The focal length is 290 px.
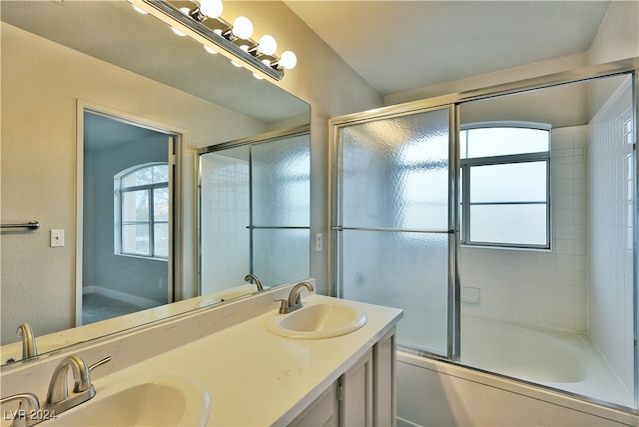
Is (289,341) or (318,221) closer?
(289,341)

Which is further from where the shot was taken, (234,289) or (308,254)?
(308,254)

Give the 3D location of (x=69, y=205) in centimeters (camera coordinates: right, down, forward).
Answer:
(-72, -2, 83)

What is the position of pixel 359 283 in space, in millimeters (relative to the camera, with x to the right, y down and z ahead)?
(296, 512, 2117)

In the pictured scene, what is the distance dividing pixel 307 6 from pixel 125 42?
3.72 ft

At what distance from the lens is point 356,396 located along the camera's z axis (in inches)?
43.8

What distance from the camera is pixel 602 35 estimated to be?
6.01ft

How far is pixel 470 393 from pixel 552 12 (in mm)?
2269

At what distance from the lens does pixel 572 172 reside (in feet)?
7.77

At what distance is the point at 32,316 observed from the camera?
770mm

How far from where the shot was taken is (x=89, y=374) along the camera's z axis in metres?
0.74

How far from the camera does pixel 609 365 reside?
178 cm

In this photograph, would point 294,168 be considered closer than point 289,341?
No

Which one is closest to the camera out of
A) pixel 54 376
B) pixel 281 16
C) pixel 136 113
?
pixel 54 376

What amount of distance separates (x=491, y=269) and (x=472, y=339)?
2.13 ft

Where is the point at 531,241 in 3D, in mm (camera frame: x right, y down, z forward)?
(1889, 249, 2574)

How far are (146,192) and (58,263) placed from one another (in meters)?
0.32

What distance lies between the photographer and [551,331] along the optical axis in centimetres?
239

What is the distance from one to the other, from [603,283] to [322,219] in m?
1.93

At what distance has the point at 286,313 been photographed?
140cm

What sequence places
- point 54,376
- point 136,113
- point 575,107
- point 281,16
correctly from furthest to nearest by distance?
point 575,107, point 281,16, point 136,113, point 54,376

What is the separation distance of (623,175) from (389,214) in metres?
1.29

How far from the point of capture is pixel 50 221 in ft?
2.62
